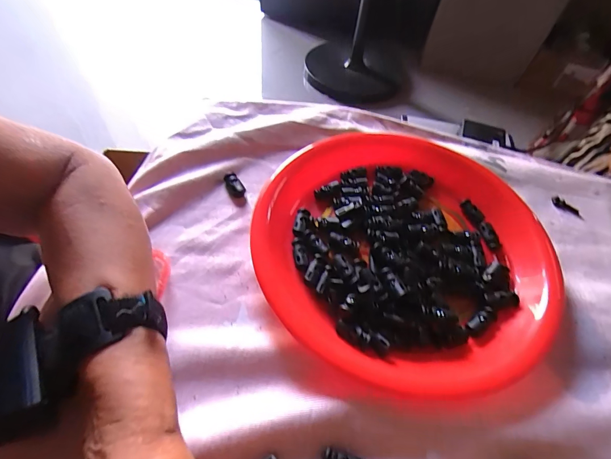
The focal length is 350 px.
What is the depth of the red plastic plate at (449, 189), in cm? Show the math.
Edge pixels: (252, 264), (560, 264)
Physical size ≈ 27.4 cm
Apparent size = 560 - 252 = 308 px
Depth = focal length × physical size / apparent size = 350 × 27.4 / 308 = 31.1 cm
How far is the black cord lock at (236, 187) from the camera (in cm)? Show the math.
Edge pixels: (226, 173), (241, 198)
Physical size ≈ 2.9 cm
Apparent size = √((241 - 226)² + (198 - 173)²) = 29 px
Depth = focal length × physical size / apparent size = 350 × 2.9 / 29 = 35.0 cm
